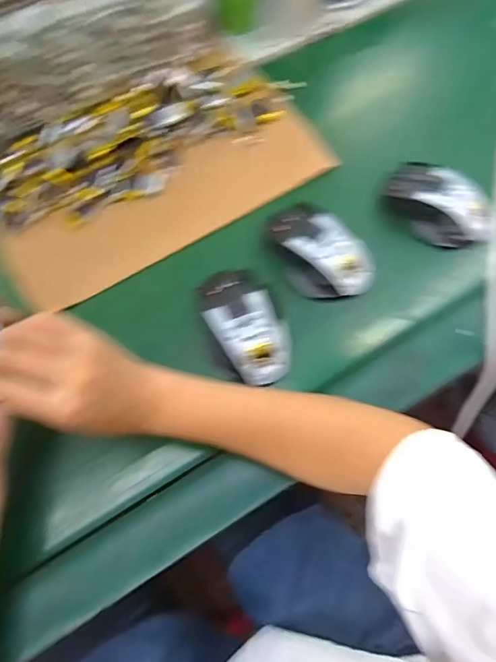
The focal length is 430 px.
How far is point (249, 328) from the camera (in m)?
0.38
